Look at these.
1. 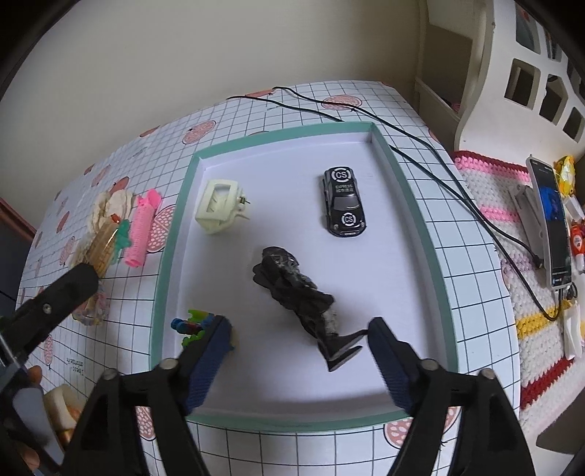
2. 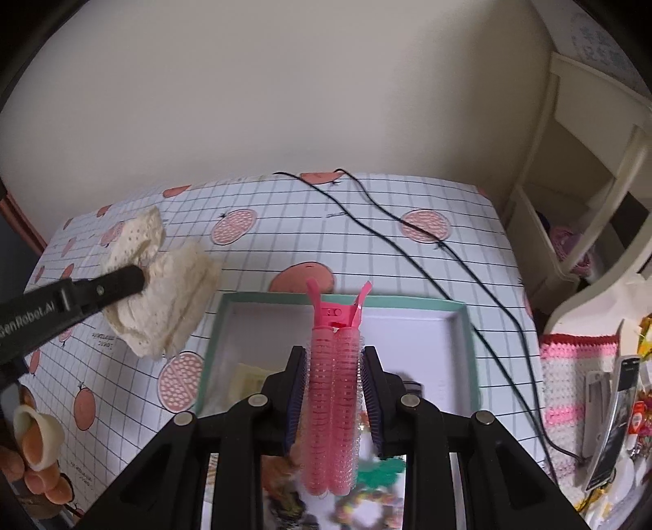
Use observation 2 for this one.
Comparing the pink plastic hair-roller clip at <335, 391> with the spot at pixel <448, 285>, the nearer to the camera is the pink plastic hair-roller clip at <335, 391>.
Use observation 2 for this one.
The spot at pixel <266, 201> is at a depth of 34.7 cm.
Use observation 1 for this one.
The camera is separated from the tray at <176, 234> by 20.5 cm.
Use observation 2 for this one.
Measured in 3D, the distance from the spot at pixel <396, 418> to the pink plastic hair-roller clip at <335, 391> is 3.8 cm.
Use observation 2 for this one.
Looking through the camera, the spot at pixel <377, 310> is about 22.7 cm away.
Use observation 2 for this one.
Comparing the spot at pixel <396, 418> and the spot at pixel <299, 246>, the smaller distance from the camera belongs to the spot at pixel <396, 418>.
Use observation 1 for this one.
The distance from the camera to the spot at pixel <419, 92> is 35.5 cm.
